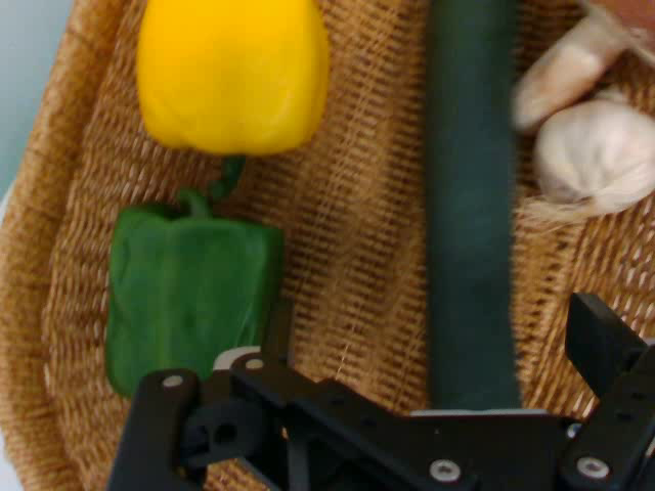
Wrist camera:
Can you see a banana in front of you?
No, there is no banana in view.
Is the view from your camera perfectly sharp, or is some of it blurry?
Some of it is blurry, with the vegetables and basket looking a little soft.
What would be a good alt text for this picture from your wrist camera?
A black robot gripper over a woven basket holding assorted vegetables.
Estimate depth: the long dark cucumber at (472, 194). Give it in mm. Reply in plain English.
It's about 246 millimeters away.
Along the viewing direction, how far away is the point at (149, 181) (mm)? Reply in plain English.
That's 272 millimeters.
